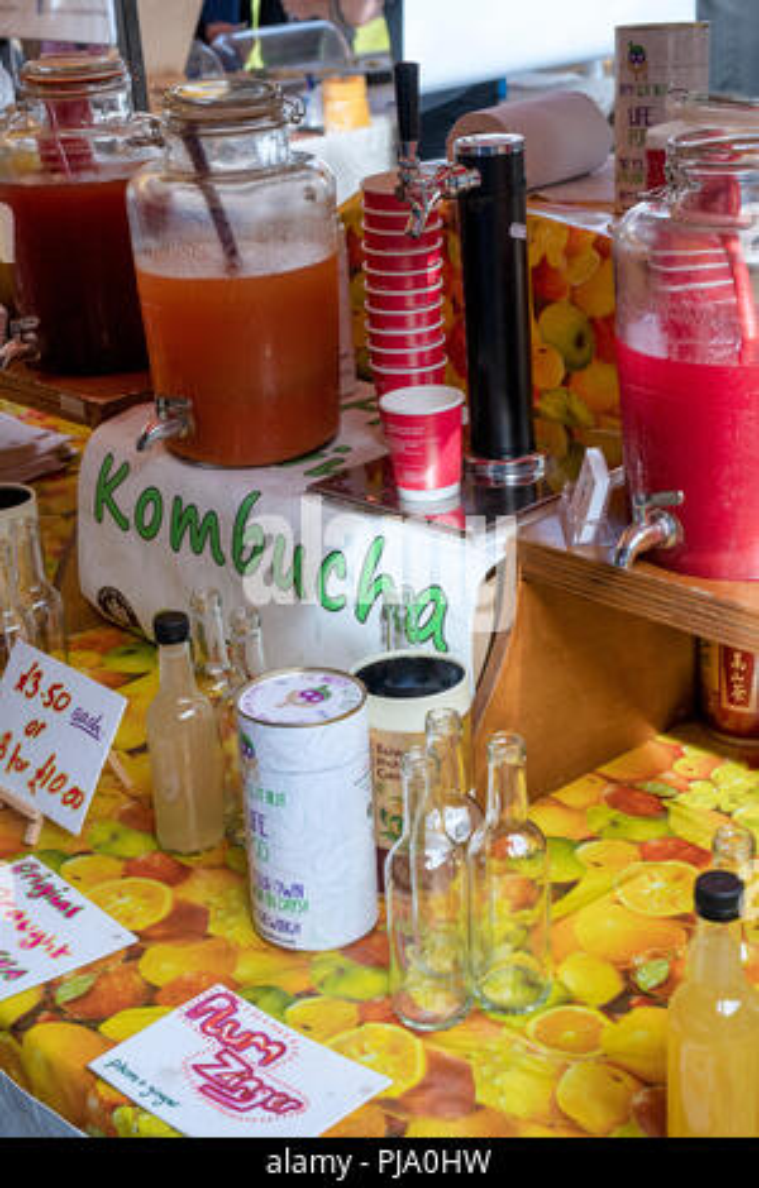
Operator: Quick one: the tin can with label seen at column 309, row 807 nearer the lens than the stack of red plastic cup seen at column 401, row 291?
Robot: yes
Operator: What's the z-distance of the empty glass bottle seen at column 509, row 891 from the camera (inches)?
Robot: About 64.4 inches.
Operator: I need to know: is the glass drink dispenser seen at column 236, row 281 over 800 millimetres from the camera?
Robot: yes
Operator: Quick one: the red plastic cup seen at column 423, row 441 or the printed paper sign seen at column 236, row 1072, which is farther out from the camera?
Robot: The red plastic cup is further.
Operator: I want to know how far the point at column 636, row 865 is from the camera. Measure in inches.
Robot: Maybe 69.4 inches.
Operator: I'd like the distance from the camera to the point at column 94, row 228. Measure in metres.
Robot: Approximately 2.128 metres.
